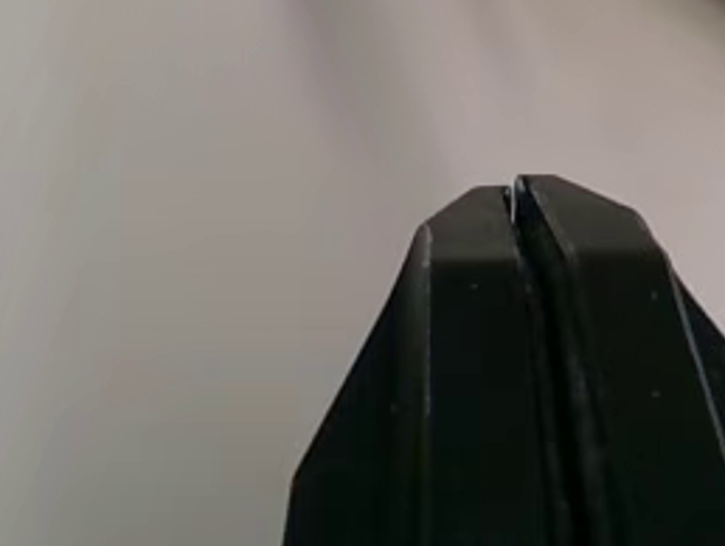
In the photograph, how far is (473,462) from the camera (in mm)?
63

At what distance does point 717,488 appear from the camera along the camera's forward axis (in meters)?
0.061

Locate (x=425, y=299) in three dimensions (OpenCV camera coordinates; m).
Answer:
(0.004, 0.002, 0.073)

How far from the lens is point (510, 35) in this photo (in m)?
0.175

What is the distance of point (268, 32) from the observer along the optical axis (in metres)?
0.183

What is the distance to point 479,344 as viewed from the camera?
0.069 metres

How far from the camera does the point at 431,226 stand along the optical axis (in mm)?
83

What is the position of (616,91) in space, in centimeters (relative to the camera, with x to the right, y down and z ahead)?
(4.0, -2.8, 16.9)

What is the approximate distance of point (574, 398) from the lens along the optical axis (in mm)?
66

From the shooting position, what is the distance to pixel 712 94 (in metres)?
0.165

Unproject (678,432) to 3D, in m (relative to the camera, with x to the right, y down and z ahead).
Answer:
(0.018, 0.009, 0.063)

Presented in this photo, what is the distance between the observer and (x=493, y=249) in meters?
0.078
